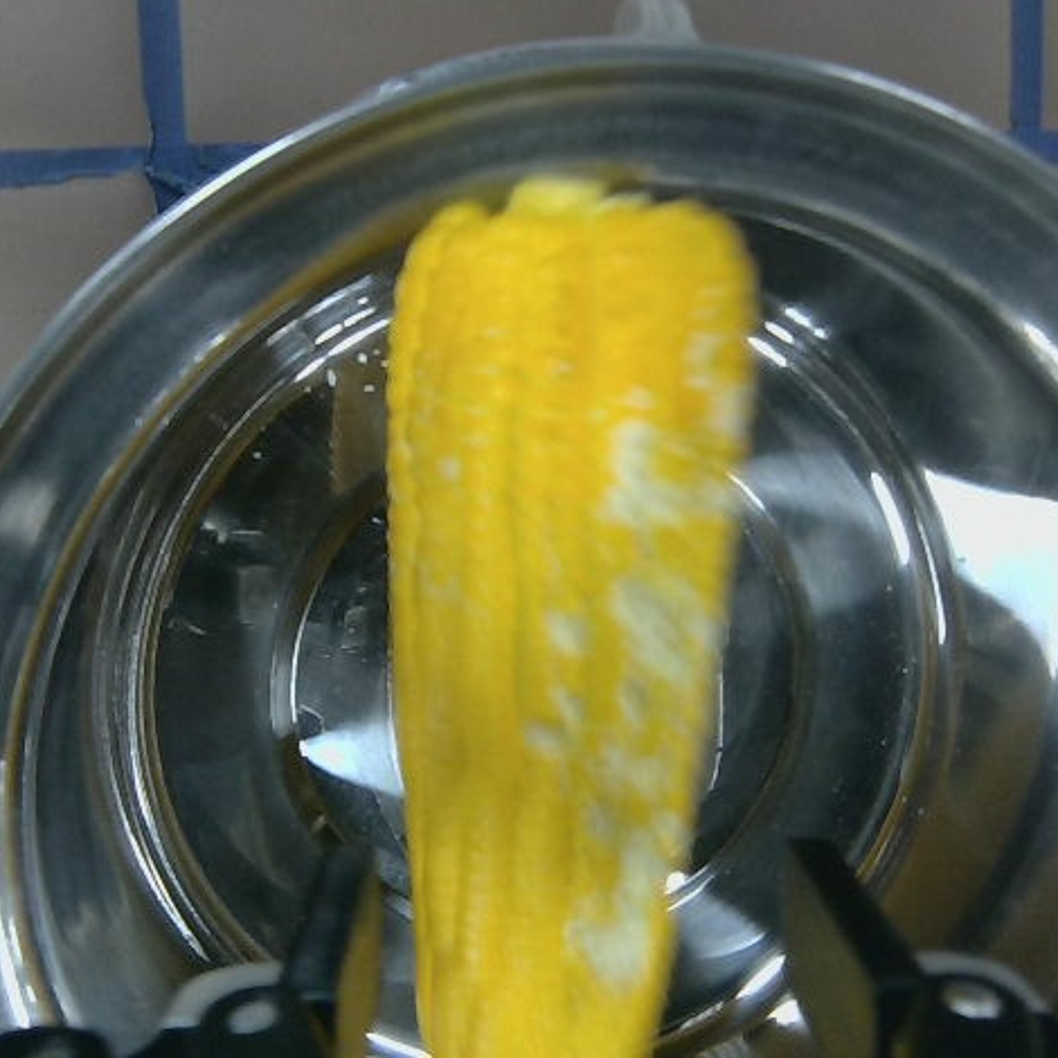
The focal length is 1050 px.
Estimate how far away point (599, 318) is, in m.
0.180
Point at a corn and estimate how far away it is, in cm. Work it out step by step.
Pixel: (559, 651)
Edges: (390, 613), (725, 624)
Apparent size = √((725 − 390)² + (624 − 613)²) = 335 px
Actual size ≈ 6.0 cm
Depth = focal length × actual size / apparent size = 1050 × 6.0 / 335 = 18.8 cm
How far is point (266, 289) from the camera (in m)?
0.168
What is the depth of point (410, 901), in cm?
22.1
